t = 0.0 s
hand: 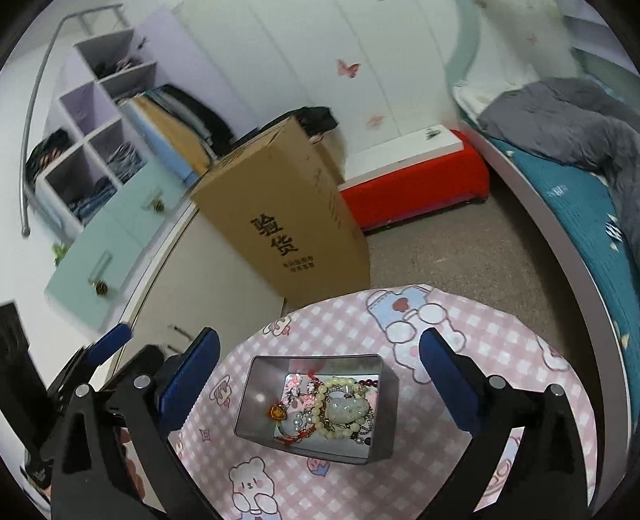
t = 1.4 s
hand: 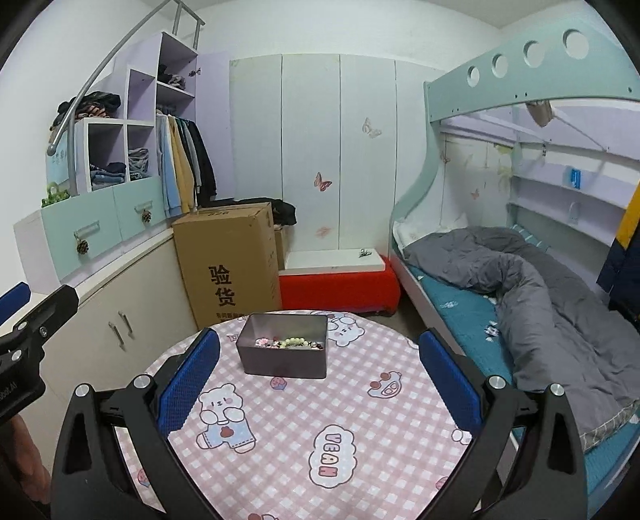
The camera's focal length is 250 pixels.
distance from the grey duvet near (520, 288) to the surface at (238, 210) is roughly 1278 mm
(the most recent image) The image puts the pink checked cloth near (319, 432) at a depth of 277 mm.
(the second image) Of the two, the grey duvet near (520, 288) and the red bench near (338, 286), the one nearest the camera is the grey duvet.
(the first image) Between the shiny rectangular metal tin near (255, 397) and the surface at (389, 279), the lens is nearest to the shiny rectangular metal tin near (255, 397).
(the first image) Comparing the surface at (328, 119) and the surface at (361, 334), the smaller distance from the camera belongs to the surface at (361, 334).
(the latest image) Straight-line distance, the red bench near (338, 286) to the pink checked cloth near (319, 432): 1256 mm.
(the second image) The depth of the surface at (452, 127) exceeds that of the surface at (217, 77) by 202 mm.
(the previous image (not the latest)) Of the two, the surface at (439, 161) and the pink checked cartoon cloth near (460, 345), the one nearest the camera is the pink checked cartoon cloth near (460, 345).
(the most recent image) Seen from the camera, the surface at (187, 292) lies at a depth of 1152 mm.
